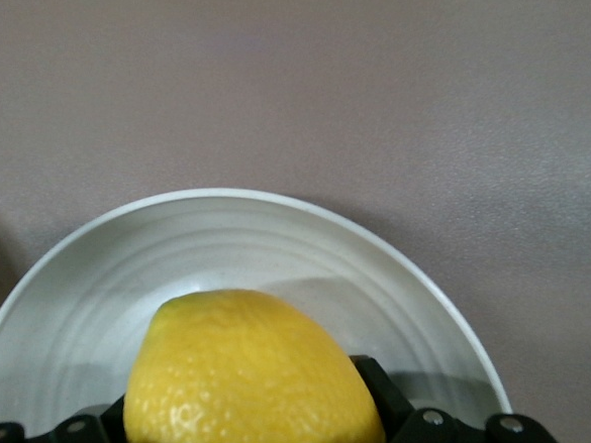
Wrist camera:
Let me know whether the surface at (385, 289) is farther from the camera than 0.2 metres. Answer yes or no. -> No.
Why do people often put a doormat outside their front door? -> It lets people wipe dirt off their shoes before going inside.
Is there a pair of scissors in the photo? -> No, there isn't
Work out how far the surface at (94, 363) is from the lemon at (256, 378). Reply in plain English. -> ~0.087 metres
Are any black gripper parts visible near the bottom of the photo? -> Yes, on both sides
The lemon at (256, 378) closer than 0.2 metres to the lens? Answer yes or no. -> Yes.
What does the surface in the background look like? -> A plain, greyish-brown surface
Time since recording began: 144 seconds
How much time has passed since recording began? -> 144 seconds have passed since recording began.
